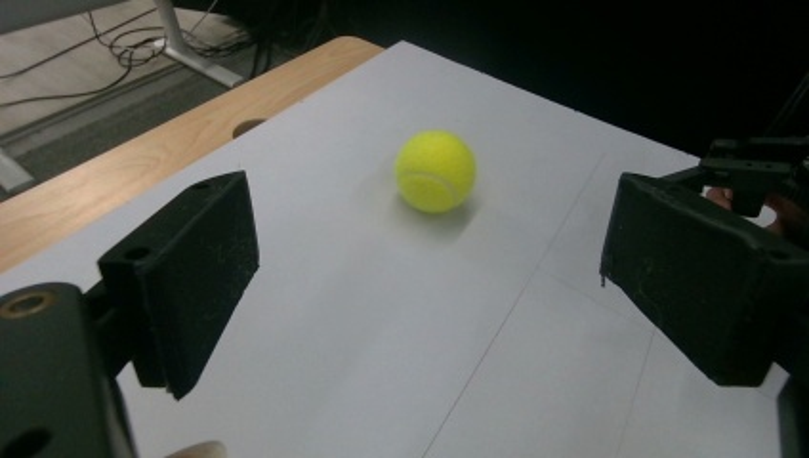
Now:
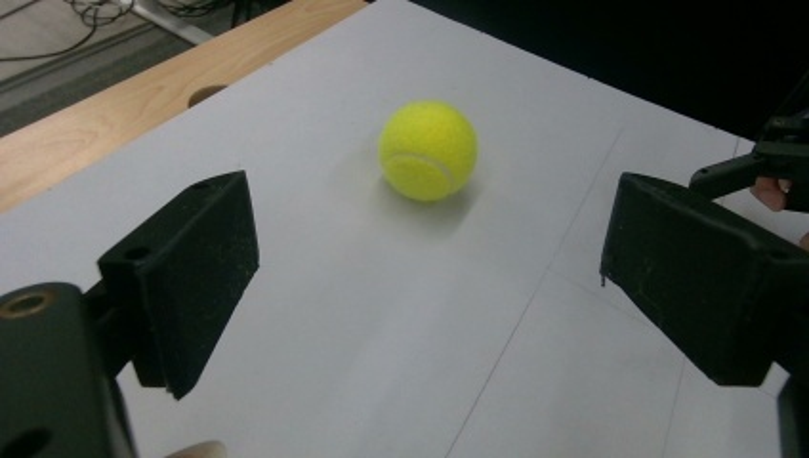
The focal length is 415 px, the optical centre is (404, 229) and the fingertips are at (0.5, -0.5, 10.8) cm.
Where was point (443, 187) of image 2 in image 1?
[448, 201]
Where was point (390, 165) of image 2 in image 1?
[404, 182]
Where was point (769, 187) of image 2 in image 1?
[717, 195]
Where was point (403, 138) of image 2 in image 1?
[415, 160]
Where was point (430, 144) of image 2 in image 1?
[437, 165]
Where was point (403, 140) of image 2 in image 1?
[415, 161]
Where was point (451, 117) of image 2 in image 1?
[454, 143]
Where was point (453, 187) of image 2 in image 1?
[456, 201]
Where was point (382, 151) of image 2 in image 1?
[397, 172]
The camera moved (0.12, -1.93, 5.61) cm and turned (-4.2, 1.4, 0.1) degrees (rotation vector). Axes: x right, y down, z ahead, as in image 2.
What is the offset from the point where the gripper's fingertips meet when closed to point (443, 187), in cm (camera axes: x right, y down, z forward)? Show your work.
Same point in image 1: (448, 201)
Lens distortion: small
Corrected for the turn = (448, 201) rotated by (4.2, -1.4, -0.1) degrees = (438, 170)
Disparity in y = 170 - 187 = -17 px
Pixels from centre = 170 - 229 = -59 px
Depth = (focal length · move down - pixels from centre · move ahead) / disparity = (415 · (-1.93) - (-59) · 5.61) / (-17) = (-800.95 - (-330.99)) / (-17) = -469.96 / (-17) = 27.6 cm
Right of the camera = (x - centre x) · depth / focal length = (443 - 404) · 27.6 / 415 = 2.6 cm
Down from the camera = (y - centre y) · depth / focal length = (187 - 229) · 27.6 / 415 = -2.8 cm
Offset = (right, down, depth) - fingertips = (2.6, -2.8, 27.6) - (0.5, -0.5, 10.8) = (2.1, -2.3, 16.8) cm
Between the fingers? no
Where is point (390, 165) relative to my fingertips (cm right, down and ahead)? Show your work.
Same point in image 1: (404, 182)
Lens distortion: small
Corrected for the turn = (404, 182) rotated by (4.2, -1.4, -0.1) degrees = (394, 151)
Disparity in y = 151 - 165 = -14 px
Pixels from centre = 151 - 229 = -78 px
Depth = (focal length · move down - pixels from centre · move ahead) / disparity = (415 · (-1.93) - (-78) · 5.61) / (-14) = (-800.95 - (-437.58)) / (-14) = -363.37 / (-14) = 26.0 cm
Right of the camera = (x - centre x) · depth / focal length = (390 - 404) · 26.0 / 415 = -0.9 cm
Down from the camera = (y - centre y) · depth / focal length = (165 - 229) · 26.0 / 415 = -4.0 cm
Offset = (right, down, depth) - fingertips = (-0.9, -4.0, 26.0) - (0.5, -0.5, 10.8) = (-1.4, -3.5, 15.2) cm
Between the fingers? no
